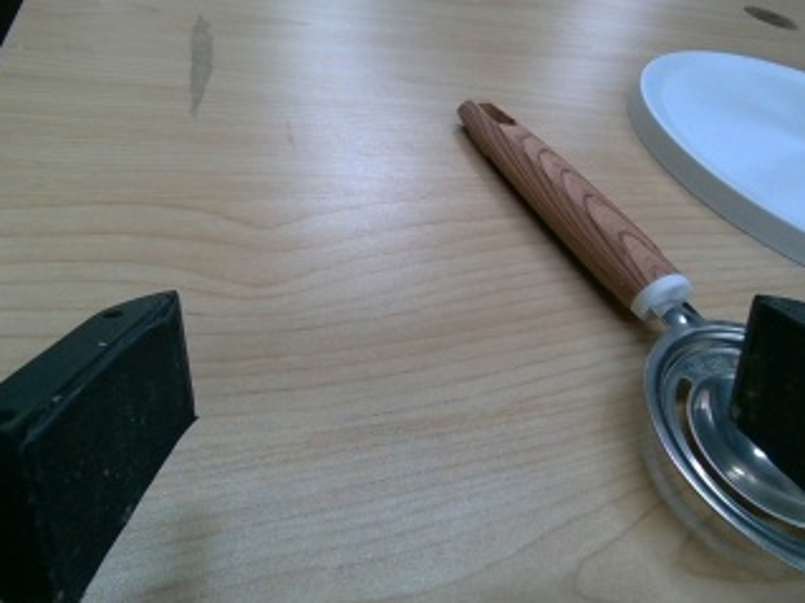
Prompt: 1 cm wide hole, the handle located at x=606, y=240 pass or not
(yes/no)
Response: no

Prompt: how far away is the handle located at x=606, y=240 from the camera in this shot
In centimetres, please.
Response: 17.4 cm

